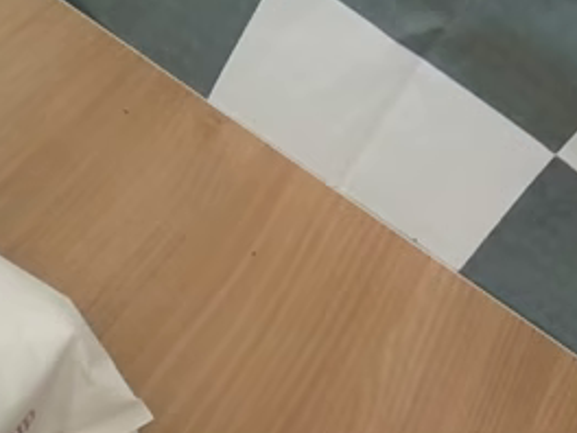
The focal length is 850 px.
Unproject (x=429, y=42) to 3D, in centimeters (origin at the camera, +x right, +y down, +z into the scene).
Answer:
(6.4, -7.9, 38.8)

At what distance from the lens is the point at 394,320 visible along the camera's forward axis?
1.319ft

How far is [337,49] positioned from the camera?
1.329ft

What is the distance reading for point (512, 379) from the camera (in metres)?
0.407

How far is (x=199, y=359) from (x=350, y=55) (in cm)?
15.9

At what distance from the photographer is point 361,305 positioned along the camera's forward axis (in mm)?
402

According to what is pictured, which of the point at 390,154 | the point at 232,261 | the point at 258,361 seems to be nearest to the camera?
the point at 258,361

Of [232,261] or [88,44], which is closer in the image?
[232,261]

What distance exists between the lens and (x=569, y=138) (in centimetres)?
37.8

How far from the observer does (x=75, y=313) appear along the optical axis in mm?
281

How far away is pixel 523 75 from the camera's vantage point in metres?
0.374

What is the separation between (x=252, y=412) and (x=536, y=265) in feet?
0.537

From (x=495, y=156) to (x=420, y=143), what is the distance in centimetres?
3.6

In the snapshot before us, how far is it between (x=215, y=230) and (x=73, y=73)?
4.12 inches

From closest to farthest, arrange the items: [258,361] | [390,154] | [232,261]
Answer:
[258,361], [232,261], [390,154]

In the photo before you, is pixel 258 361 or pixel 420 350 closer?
pixel 258 361

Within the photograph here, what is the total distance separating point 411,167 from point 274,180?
68mm

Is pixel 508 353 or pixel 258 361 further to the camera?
pixel 508 353

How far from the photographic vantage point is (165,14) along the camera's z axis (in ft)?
1.396

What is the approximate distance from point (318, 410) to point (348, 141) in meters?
0.136

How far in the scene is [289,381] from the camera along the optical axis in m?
0.366

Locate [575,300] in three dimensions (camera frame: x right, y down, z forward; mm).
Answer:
(145, 42, 418)

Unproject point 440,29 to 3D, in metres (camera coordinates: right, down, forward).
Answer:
(0.068, -0.084, 0.383)
